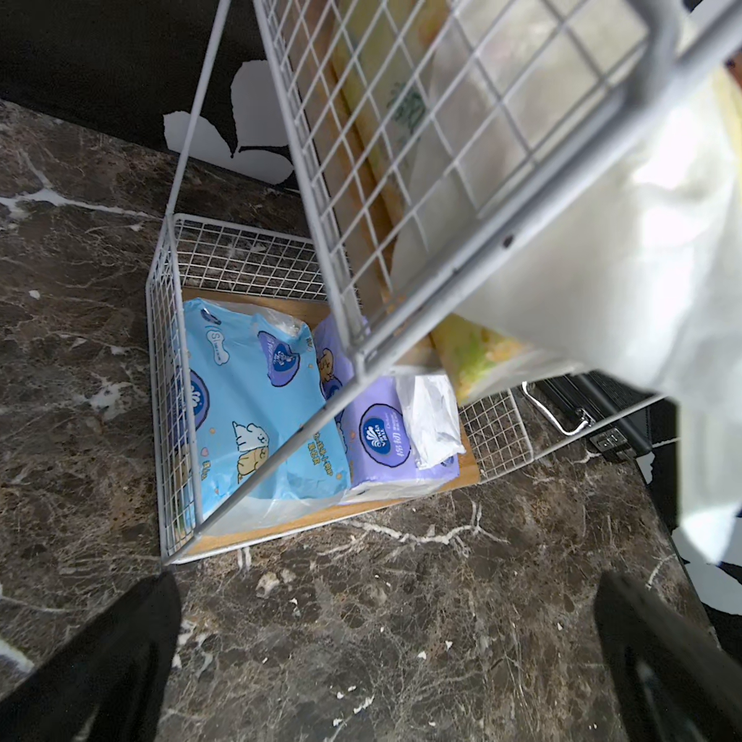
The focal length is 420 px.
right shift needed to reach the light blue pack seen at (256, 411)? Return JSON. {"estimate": false}
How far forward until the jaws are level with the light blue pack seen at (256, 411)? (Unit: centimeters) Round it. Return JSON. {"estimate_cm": 16}
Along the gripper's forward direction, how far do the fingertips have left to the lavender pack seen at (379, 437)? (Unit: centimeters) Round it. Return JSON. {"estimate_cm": 18}
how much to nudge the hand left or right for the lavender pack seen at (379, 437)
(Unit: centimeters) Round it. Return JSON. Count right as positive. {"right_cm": -1}
